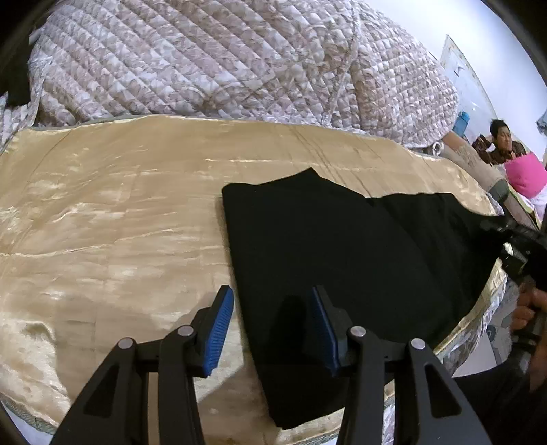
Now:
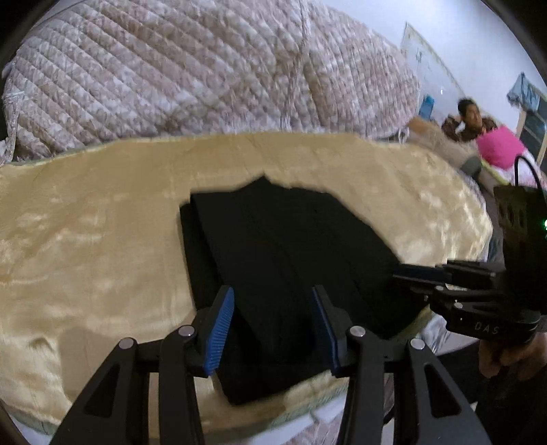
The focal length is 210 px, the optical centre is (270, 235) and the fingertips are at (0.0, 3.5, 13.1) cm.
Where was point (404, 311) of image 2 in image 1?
[433, 334]
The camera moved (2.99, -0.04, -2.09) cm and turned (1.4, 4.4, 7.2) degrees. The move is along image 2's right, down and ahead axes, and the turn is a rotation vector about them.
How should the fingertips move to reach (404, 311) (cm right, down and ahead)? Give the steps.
In image 1: (433, 334)
Lens distortion: too large to triangulate
Depth ≈ 16.2 cm
Right of the camera ≈ 12.9 cm
Down from the camera ≈ 7.4 cm
Offset = (right, down, depth) - fingertips = (12.9, 7.4, 16.2) - (0.0, 3.5, 13.1) = (12.9, 3.9, 3.1) cm
Between the fingers? no
